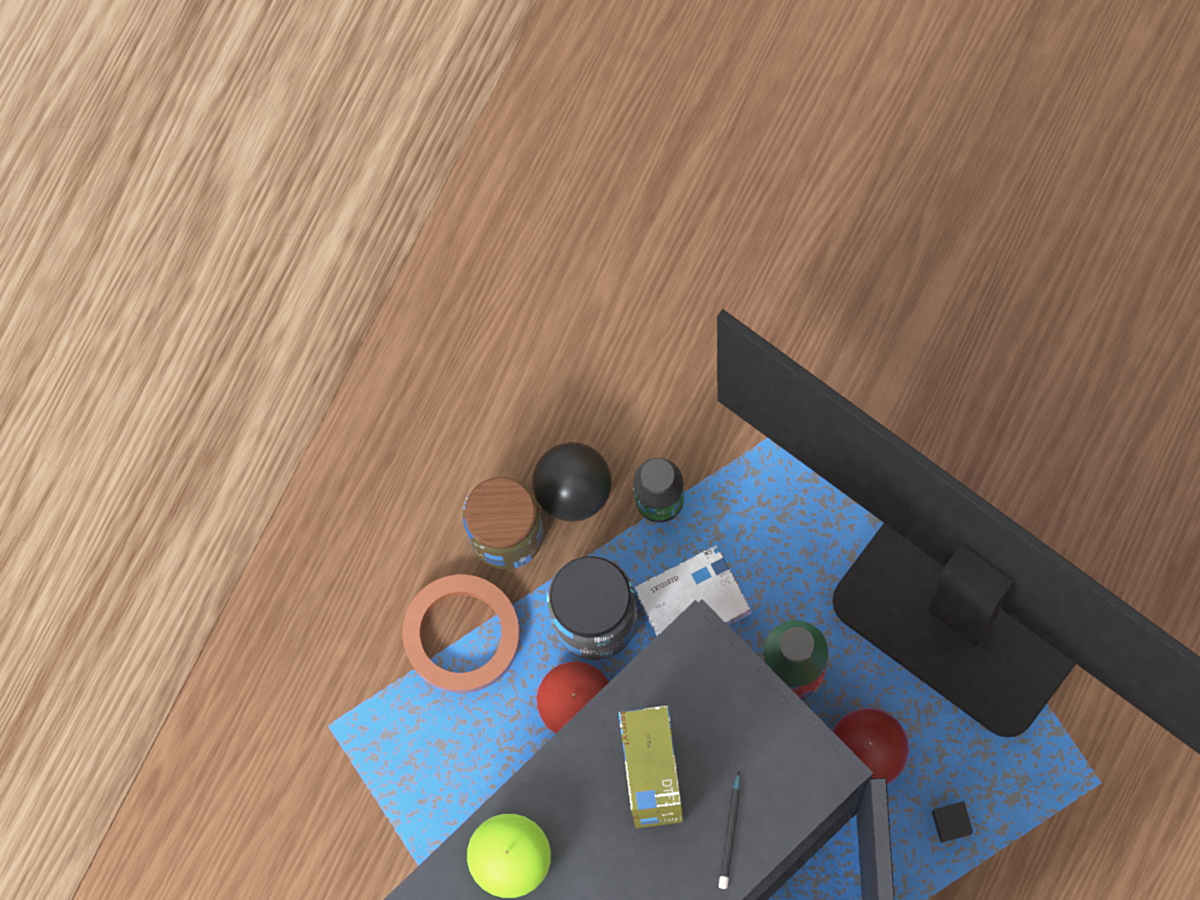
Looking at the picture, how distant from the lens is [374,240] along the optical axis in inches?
176.94

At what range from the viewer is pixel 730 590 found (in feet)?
12.16

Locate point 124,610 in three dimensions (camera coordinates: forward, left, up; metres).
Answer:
(4.426, 0.523, -0.177)

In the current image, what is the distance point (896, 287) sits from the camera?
378.5cm

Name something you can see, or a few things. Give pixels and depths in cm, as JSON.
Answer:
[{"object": "bottle", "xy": [797, 656], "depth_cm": 353.7}, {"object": "jar", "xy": [503, 523], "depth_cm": 363.1}]

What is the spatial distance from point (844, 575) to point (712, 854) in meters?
0.46

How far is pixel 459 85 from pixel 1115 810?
1.28 metres

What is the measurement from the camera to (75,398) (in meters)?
4.47

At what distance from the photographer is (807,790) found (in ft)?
11.01

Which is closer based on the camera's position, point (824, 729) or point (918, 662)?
point (824, 729)

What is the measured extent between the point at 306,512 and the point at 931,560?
585 millimetres

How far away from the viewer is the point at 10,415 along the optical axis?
4.47 meters

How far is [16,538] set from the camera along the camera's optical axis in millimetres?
4445

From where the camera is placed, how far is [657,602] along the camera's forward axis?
3707 millimetres

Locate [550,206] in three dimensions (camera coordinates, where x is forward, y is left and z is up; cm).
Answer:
(380.9, 4.7, 23.1)

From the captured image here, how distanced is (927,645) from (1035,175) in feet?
1.52

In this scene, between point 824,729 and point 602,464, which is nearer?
point 824,729

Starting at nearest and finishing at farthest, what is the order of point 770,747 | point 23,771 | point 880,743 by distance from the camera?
point 770,747
point 880,743
point 23,771
